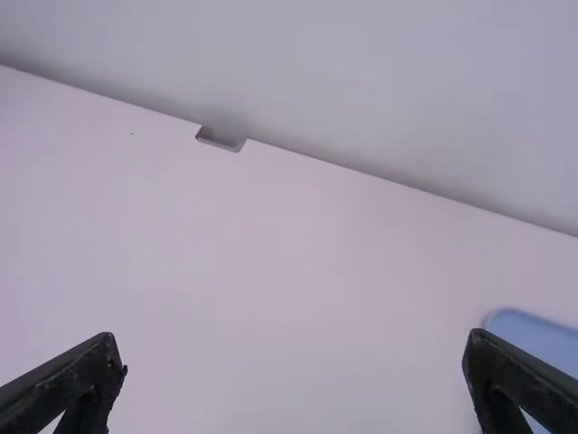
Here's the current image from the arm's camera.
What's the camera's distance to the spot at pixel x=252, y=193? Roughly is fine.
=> Around 17 in.
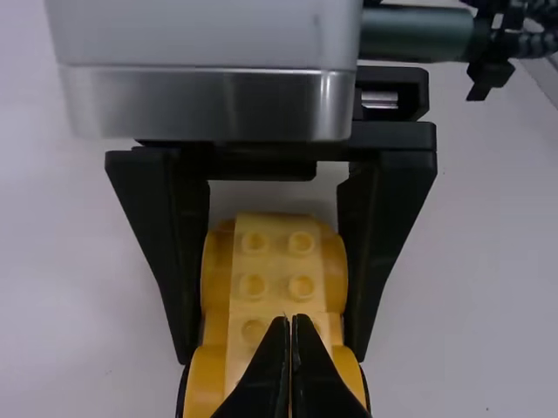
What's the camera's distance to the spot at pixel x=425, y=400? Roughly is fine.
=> Around 5 in.
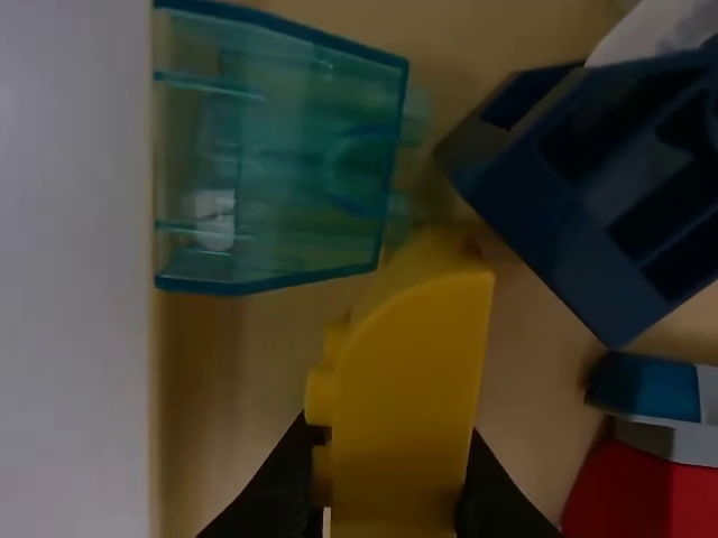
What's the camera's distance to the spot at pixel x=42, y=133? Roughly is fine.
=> Around 3 in.
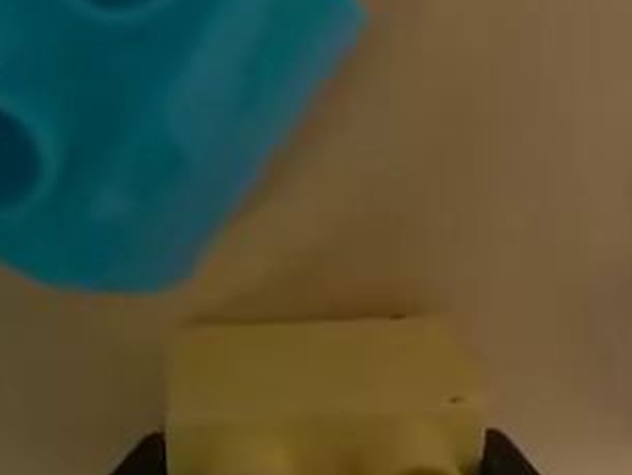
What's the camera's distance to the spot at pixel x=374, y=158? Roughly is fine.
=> Around 4 in.
